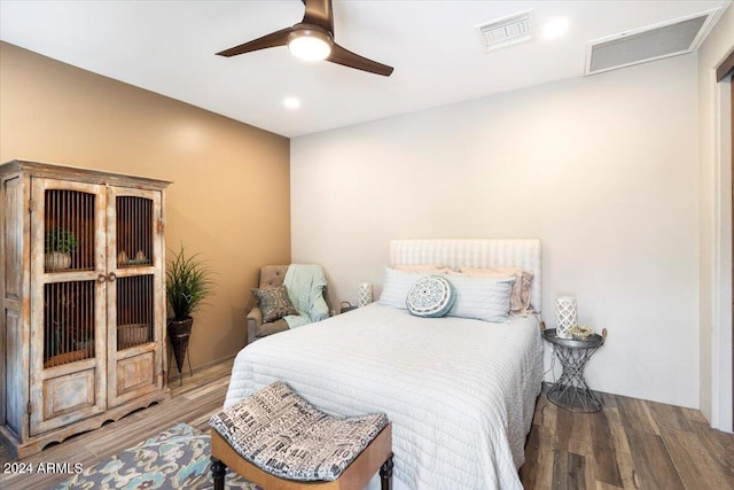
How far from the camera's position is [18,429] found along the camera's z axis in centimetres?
217

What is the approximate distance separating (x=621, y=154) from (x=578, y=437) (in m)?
2.16

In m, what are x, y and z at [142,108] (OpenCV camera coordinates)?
(-2.00, -1.22, 3.09)

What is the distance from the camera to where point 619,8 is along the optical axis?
206 cm

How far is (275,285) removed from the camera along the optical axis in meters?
4.12

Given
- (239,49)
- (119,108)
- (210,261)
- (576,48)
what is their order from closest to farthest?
(239,49) → (576,48) → (119,108) → (210,261)

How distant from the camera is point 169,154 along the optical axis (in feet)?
10.8

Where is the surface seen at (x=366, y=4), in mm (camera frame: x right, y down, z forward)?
(-3, -1392, 1995)

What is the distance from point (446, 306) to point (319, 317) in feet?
5.13

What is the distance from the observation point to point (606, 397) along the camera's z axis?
278 centimetres

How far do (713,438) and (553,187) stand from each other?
6.59 feet

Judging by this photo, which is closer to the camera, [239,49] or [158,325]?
[239,49]

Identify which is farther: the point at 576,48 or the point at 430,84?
the point at 430,84

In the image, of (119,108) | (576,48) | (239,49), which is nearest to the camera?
(239,49)

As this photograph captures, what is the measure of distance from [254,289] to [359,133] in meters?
2.15

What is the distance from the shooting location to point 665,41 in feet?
7.86

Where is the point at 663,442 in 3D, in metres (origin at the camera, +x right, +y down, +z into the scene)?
(1.87, 1.24, 2.17)

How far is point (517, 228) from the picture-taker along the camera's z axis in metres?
3.19

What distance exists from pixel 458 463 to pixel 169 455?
1.81 metres

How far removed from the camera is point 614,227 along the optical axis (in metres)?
2.81

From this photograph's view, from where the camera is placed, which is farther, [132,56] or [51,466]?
[132,56]

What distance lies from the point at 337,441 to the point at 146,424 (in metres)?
1.92

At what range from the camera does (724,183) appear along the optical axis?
2234mm
